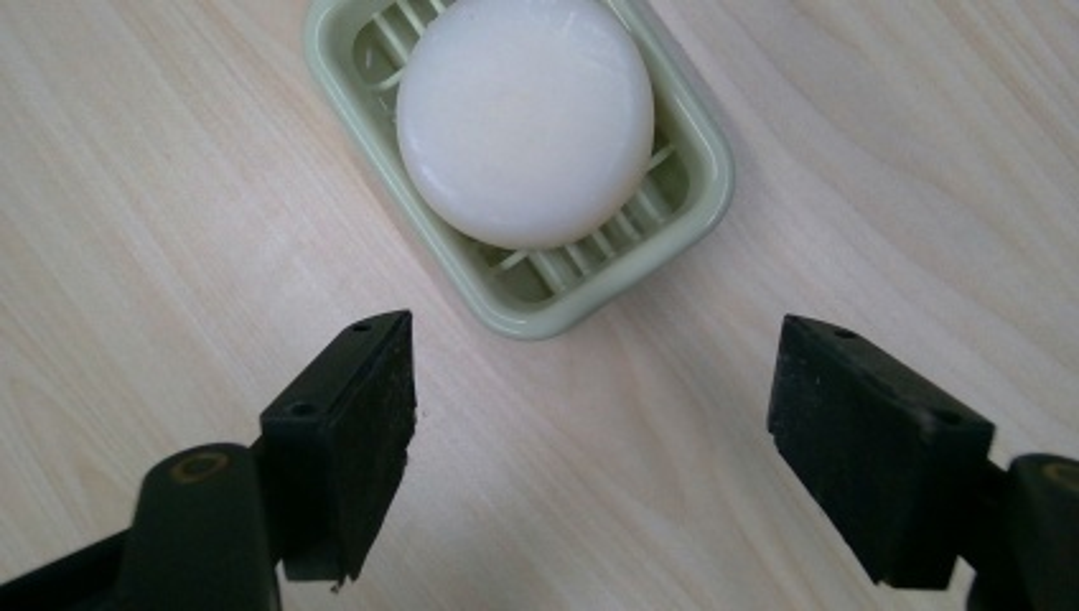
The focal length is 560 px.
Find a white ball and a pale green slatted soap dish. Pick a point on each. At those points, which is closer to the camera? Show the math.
White ball: at (525, 118), depth ~ 13.5 cm
Pale green slatted soap dish: at (530, 288), depth ~ 17.7 cm
Comparison: 13.5 < 17.7
Closer: white ball
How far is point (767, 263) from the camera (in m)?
0.178
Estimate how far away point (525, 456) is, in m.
0.190
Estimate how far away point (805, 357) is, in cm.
9.0
